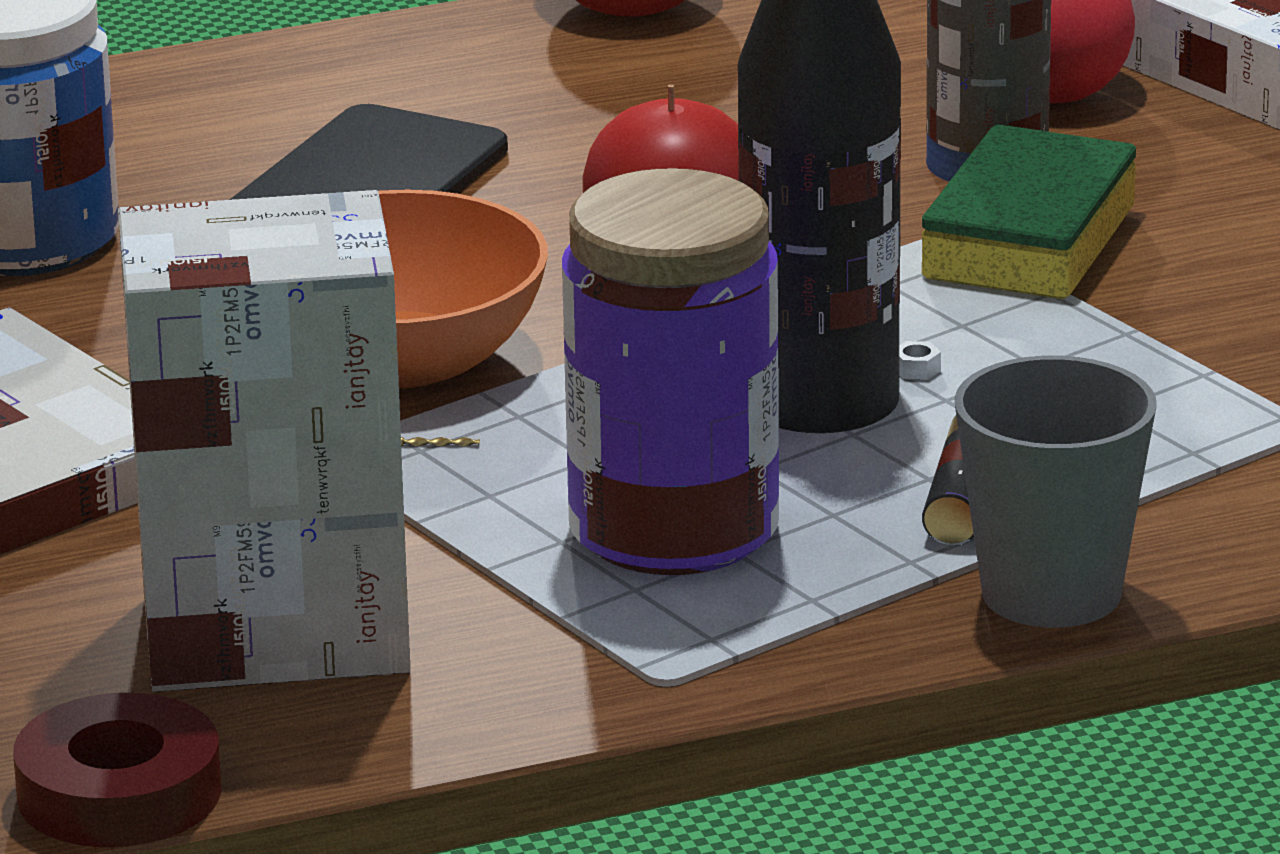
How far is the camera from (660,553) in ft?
6.439

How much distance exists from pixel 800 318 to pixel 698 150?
0.138m

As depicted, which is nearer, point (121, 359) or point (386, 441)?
point (386, 441)

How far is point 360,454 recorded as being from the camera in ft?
6.162

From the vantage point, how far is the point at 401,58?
7.838 ft

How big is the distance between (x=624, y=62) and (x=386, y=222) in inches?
9.70

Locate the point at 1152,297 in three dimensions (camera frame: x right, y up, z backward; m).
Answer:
(0.201, 0.051, -2.171)

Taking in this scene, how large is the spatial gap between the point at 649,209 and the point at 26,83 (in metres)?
0.333

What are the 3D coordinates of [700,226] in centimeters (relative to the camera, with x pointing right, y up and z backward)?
(2.1, 7.0, -192.8)

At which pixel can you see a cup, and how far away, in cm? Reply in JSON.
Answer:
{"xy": [1053, 483], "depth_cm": 190.5}

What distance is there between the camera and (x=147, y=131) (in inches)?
91.59

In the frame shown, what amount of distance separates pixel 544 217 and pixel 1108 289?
0.235 metres

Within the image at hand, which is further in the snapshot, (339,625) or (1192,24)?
(1192,24)

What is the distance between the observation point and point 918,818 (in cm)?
353.1

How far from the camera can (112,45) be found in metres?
4.645

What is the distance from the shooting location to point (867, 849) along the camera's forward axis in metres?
3.499

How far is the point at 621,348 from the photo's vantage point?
192.9 centimetres

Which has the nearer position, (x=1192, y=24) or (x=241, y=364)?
(x=241, y=364)
